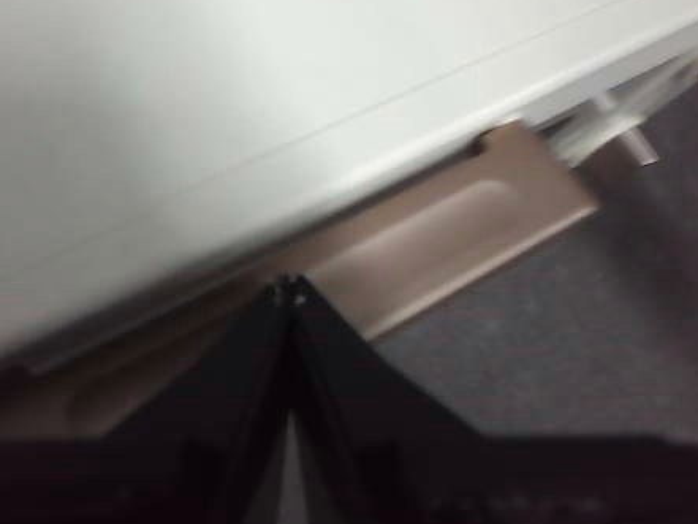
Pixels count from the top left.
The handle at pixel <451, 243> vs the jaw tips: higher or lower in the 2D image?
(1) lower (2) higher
(2) higher
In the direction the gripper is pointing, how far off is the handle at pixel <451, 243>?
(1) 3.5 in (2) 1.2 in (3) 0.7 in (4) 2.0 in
(2) 1.2 in
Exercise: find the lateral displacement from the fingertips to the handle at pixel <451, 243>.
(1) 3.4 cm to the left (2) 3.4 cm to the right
(2) 3.4 cm to the right
